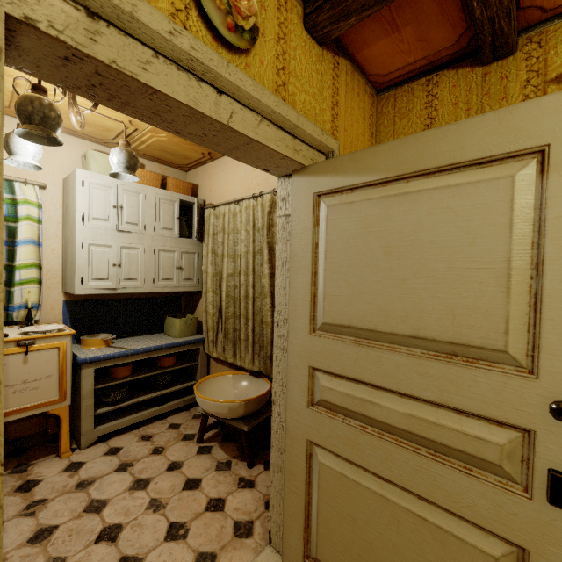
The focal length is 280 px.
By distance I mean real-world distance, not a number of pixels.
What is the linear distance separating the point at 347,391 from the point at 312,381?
20cm

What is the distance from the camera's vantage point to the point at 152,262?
9.86 feet

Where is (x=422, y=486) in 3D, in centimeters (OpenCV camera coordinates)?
(53, 76, 104)

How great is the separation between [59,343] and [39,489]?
1.02m

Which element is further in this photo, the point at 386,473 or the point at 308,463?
the point at 308,463

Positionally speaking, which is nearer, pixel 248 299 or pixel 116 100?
pixel 116 100

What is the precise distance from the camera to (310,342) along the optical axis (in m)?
1.38

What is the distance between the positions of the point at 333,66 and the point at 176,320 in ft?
9.10

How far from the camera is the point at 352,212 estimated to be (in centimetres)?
123

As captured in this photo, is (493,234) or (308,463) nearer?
(493,234)

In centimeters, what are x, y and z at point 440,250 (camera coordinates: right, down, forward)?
(57, -11, 100)

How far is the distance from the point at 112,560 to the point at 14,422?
74.0 inches

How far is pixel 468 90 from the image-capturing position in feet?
5.48

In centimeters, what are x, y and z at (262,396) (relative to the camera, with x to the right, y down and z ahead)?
(-16, 97, 236)

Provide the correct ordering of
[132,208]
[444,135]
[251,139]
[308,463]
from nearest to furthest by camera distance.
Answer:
[444,135]
[251,139]
[308,463]
[132,208]

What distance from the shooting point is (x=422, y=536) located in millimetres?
1042

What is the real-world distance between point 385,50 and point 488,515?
2.26 meters

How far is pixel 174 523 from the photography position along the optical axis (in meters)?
1.76

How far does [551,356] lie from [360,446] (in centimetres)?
77

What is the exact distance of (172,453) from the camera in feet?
8.02

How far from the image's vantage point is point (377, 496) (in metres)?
1.16

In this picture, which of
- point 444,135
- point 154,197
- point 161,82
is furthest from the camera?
point 154,197

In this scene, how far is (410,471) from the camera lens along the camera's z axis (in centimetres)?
107
